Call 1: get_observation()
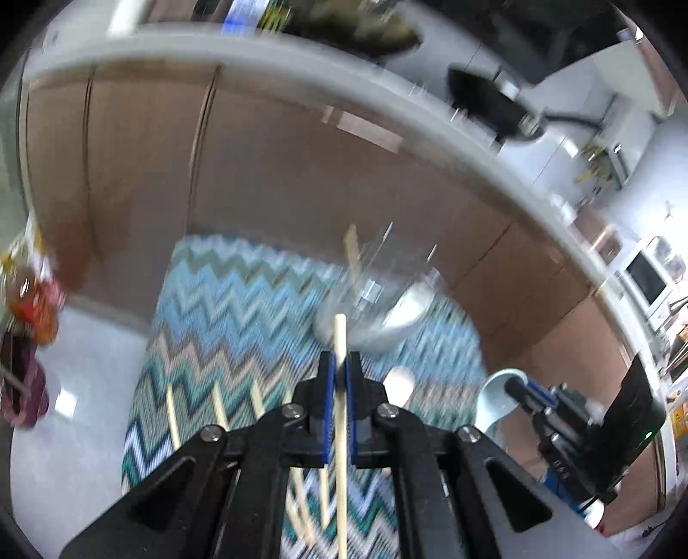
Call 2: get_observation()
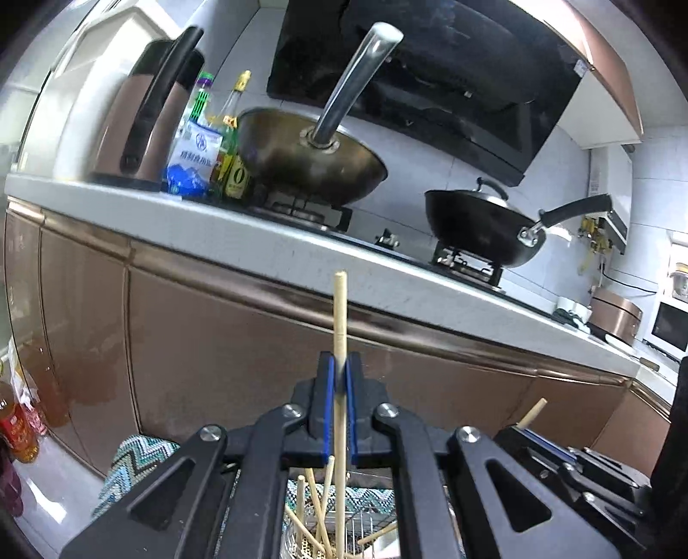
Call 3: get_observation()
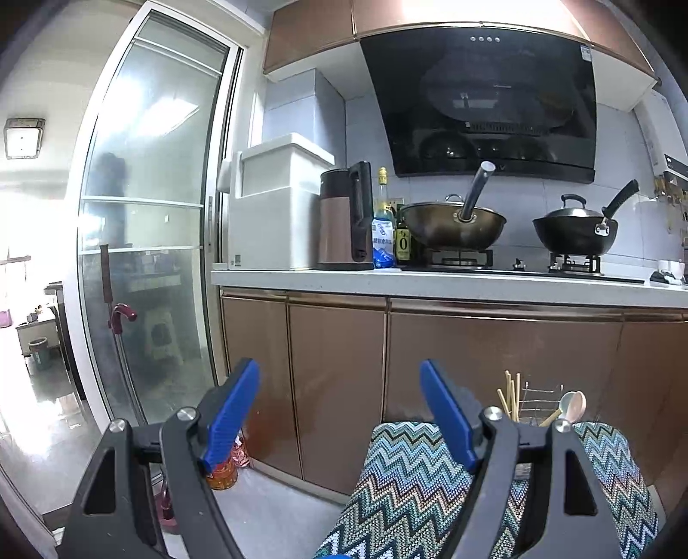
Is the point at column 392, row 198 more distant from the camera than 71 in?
no

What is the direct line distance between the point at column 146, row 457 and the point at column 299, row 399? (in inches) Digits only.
27.0

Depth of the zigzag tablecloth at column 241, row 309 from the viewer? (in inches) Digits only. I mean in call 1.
14.2

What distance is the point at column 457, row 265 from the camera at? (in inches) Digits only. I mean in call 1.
20.5

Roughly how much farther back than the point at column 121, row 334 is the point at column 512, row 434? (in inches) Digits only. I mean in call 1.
5.3

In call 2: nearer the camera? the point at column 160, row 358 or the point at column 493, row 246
point at column 160, row 358

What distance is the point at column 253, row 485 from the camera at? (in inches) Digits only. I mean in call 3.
30.6

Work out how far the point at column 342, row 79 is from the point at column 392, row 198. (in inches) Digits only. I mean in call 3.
24.2

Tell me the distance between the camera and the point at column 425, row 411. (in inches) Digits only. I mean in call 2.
11.7

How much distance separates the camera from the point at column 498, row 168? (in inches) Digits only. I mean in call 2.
28.1

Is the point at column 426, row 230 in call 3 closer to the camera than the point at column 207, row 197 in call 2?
no

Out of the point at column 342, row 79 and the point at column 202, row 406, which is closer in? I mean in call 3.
point at column 202, row 406

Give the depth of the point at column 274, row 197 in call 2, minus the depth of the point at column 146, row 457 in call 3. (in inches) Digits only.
21.0

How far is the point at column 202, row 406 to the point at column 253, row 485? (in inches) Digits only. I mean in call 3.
41.3

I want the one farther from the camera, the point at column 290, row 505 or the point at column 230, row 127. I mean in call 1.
point at column 230, row 127

